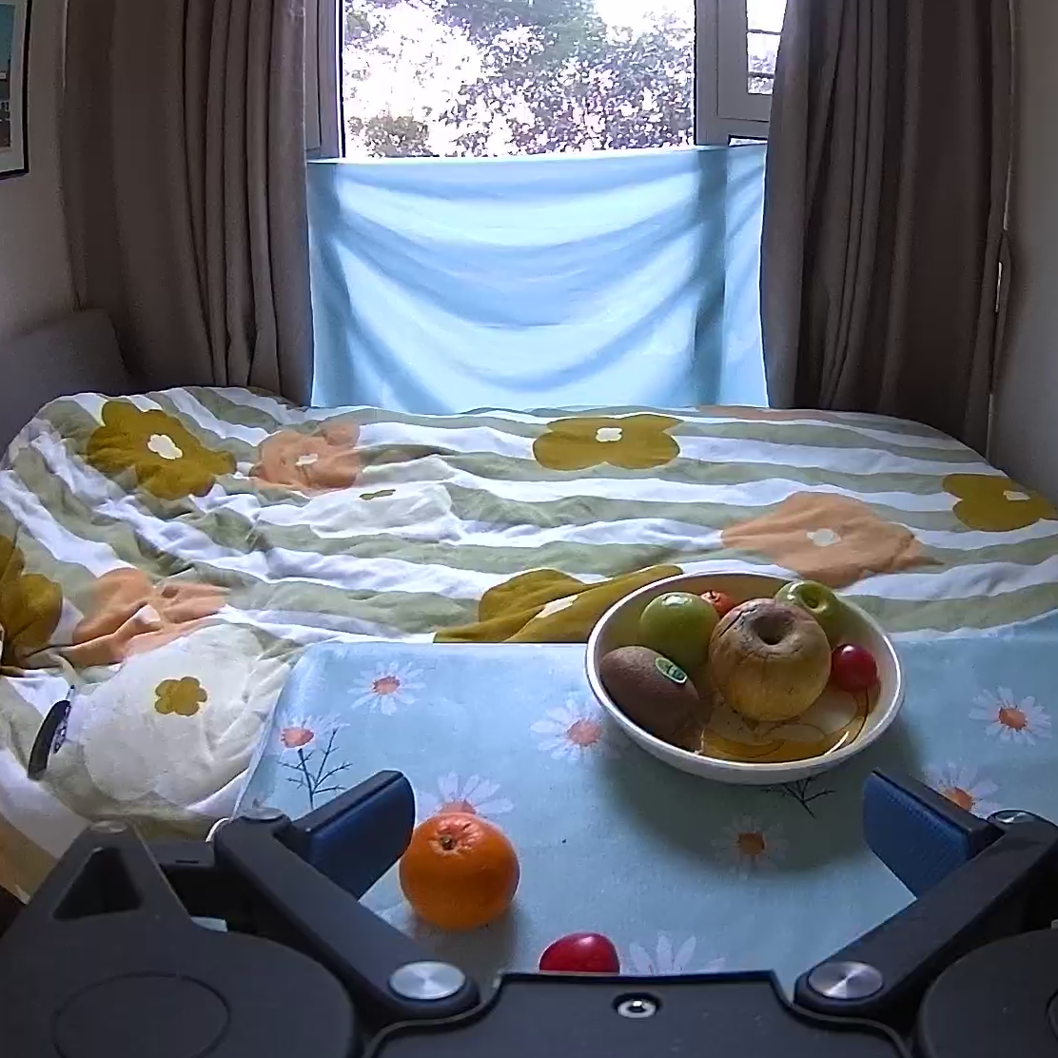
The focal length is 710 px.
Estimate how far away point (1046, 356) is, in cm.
120.3
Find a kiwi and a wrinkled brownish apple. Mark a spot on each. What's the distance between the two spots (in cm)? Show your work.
Kiwi: at (650, 688), depth ≈ 39.4 cm
Wrinkled brownish apple: at (772, 658), depth ≈ 38.5 cm
Offset across the image ≈ 6.9 cm
Depth offset = 39.4 - 38.5 = 0.9 cm
Distance = √(offset across the image² + depth offset²) = √(6.9² + 0.9²) = 7.0 cm
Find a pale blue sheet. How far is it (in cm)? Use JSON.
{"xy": [571, 280], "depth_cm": 151.7}
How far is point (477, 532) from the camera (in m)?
1.018
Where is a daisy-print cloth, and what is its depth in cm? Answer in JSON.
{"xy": [693, 872], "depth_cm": 34.1}
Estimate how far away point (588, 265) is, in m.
1.501
